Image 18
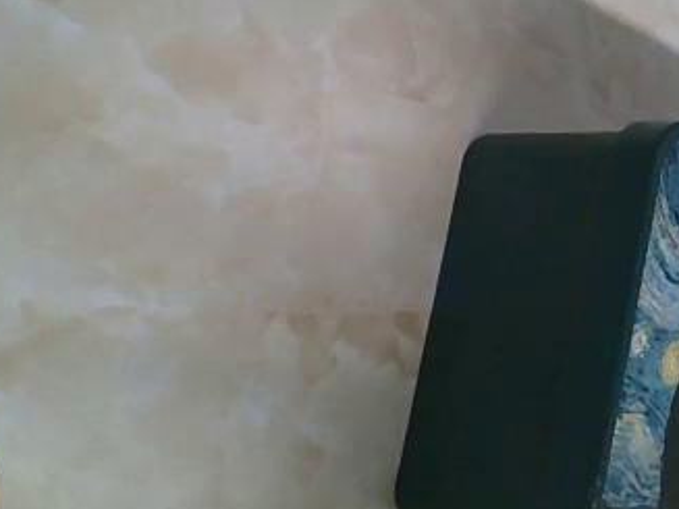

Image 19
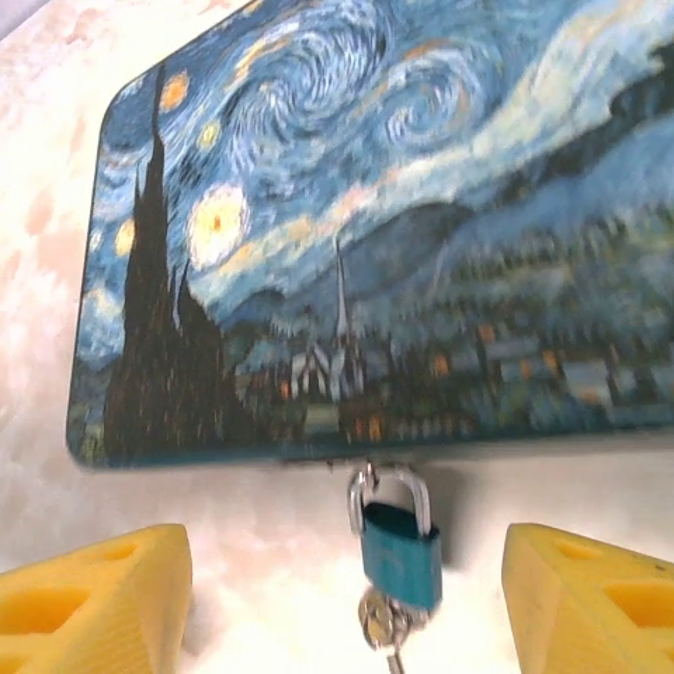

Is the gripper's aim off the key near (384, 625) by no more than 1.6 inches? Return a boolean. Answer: false
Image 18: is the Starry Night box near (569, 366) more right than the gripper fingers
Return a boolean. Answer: true
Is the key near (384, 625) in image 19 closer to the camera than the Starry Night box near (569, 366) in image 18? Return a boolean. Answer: true
